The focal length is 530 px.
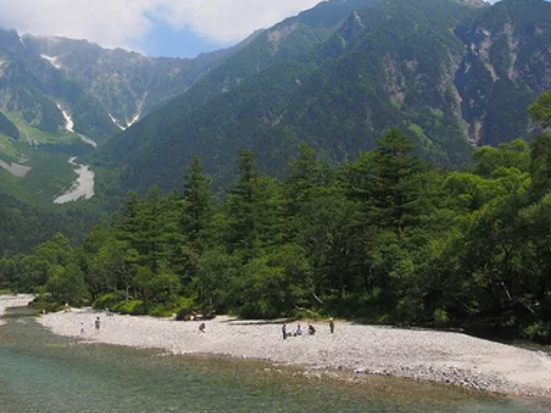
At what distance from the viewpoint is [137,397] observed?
25.6 m

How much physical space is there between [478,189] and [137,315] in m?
43.7

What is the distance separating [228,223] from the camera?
73.0m

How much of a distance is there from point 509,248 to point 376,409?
73.3 ft

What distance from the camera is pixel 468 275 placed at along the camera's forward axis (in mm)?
41723

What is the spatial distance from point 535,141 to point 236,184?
45562 mm

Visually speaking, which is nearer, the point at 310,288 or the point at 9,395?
the point at 9,395

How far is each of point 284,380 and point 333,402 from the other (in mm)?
5059

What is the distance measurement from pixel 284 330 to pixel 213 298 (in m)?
21.5

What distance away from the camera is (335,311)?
171ft

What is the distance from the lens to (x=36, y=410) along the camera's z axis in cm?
2325

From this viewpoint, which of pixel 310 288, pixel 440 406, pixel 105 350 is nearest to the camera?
pixel 440 406

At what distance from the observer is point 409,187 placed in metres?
56.8

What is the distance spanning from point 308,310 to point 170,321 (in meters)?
16.2

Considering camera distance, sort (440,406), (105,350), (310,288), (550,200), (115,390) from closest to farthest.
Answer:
(440,406) < (115,390) < (550,200) < (105,350) < (310,288)

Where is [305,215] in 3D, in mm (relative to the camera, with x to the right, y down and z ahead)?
(3476, 936, 64314)

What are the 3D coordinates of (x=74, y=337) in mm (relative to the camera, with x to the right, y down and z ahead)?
(-19093, 12347, 50184)

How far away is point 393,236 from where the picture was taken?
51560 mm

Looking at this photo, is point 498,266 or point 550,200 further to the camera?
point 498,266

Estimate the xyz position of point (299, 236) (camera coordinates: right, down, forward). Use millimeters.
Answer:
(2506, 3146, 58025)

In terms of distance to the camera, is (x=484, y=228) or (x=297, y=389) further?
(x=484, y=228)

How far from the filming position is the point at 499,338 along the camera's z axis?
122 feet

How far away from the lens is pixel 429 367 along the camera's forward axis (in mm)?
29331
